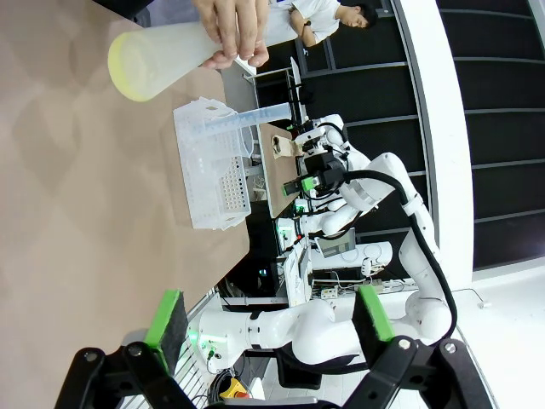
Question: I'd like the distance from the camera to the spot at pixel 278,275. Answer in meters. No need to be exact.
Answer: 2.94m

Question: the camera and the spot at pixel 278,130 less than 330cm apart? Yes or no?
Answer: Yes

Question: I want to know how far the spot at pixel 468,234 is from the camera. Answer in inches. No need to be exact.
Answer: 160in

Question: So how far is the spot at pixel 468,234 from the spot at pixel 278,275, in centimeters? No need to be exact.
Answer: 318cm

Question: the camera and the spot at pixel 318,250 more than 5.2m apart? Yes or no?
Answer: No

